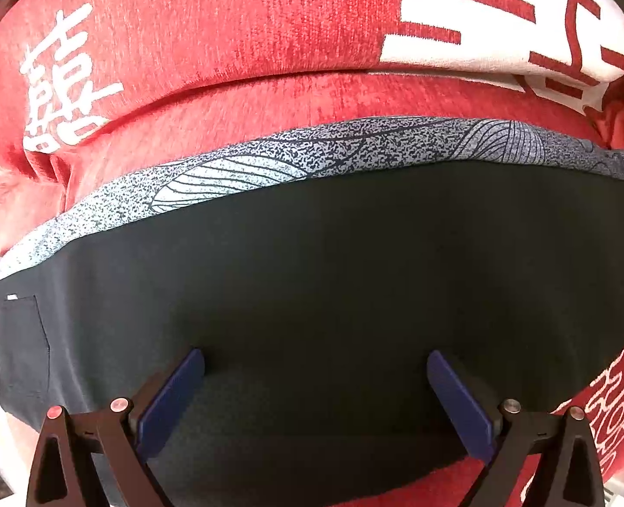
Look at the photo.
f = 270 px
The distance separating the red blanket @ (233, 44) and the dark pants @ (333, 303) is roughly 5 inches.
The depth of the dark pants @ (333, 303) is 4 inches.
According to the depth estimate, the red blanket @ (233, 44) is 4 inches from the camera.
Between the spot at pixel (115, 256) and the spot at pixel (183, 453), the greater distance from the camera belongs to the spot at pixel (115, 256).
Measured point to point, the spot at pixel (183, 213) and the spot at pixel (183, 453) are 5 inches apart.
